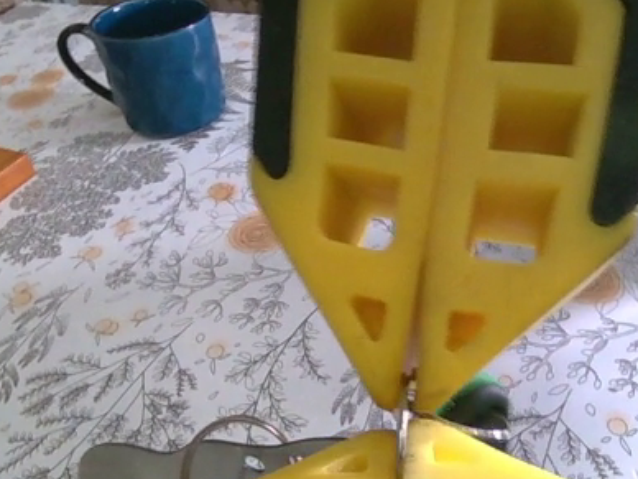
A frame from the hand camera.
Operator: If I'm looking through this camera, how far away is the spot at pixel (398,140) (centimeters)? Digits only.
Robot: 9.1
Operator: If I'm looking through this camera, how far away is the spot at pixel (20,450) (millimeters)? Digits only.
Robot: 313
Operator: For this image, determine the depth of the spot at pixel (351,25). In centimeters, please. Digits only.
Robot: 8.5
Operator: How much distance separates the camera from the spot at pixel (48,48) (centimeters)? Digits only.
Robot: 67.9
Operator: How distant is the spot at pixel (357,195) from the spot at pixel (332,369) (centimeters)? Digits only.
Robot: 24.4
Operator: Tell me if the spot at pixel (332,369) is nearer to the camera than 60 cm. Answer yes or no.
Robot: yes
